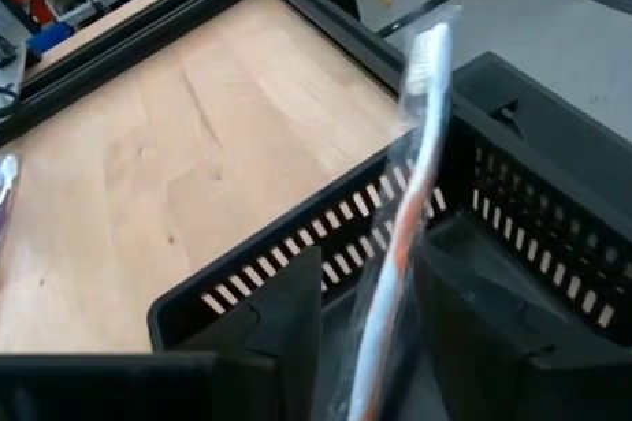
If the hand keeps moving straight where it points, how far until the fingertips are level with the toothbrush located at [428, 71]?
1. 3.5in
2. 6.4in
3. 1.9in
1. 3.5in
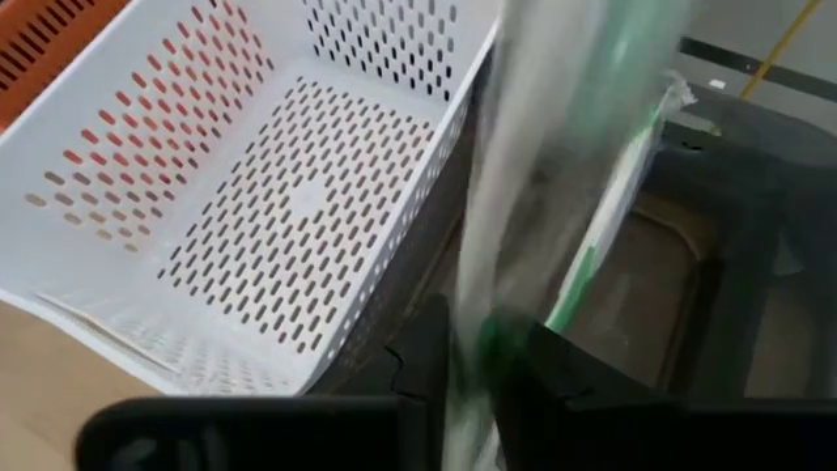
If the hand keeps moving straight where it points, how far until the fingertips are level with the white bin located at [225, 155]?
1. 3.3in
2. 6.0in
2. 6.0in
